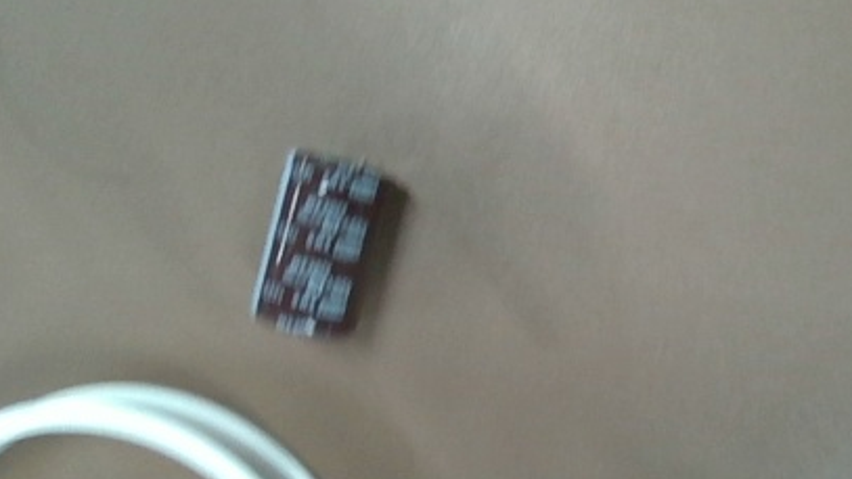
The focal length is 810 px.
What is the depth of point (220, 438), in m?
0.235
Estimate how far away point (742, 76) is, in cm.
22.0
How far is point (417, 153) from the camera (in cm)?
23.4
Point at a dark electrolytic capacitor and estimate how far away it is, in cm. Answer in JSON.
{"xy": [329, 199], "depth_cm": 21.2}
